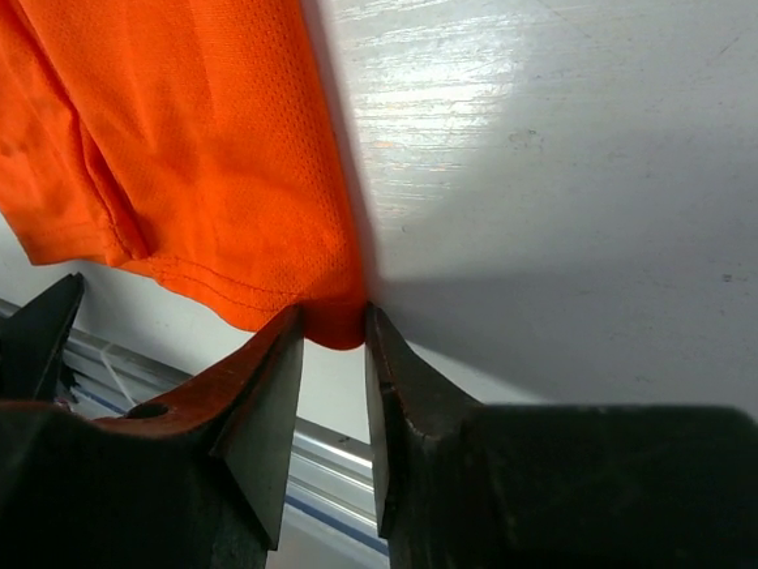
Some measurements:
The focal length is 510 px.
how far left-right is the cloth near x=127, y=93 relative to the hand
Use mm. Left 60 mm
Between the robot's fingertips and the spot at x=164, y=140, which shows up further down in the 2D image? The robot's fingertips
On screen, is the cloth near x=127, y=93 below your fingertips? No
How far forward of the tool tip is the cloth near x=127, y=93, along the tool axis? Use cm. 4.9 cm
